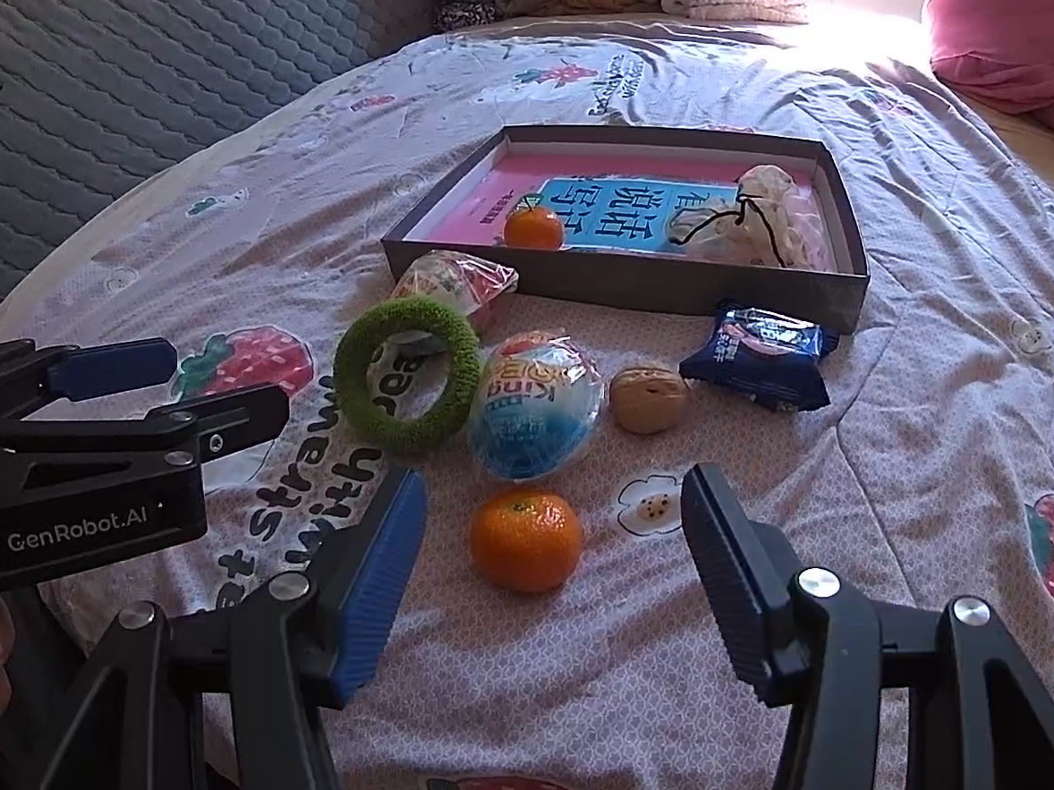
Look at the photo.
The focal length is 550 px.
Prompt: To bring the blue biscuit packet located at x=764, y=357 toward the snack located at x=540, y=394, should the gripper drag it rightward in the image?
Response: no

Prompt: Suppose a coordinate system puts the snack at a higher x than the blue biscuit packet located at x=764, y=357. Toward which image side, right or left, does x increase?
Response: left

